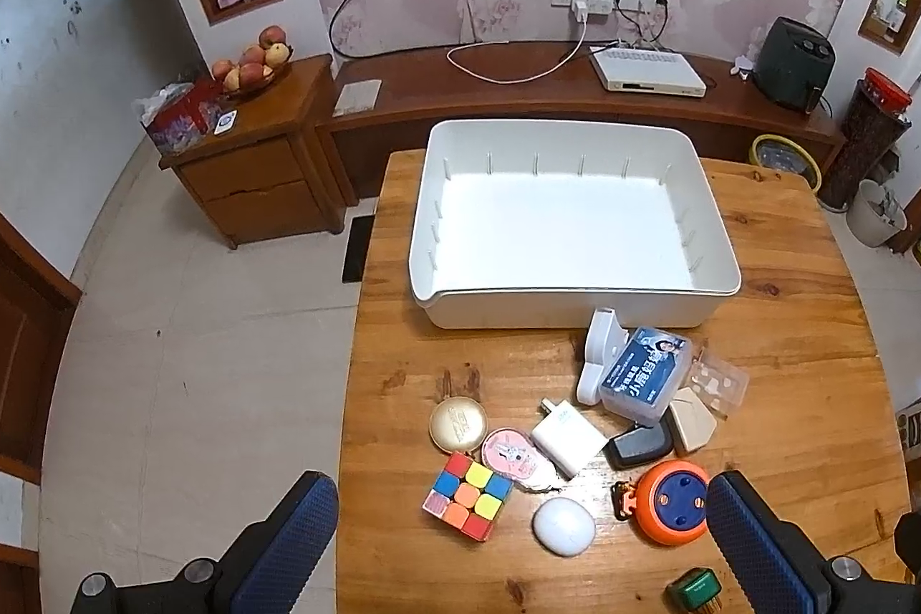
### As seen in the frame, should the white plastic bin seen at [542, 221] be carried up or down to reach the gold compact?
down

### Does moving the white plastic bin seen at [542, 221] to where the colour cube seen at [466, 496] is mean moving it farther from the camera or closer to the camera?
closer

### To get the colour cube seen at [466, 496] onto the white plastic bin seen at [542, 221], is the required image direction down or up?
up

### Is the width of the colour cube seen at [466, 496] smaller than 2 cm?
no

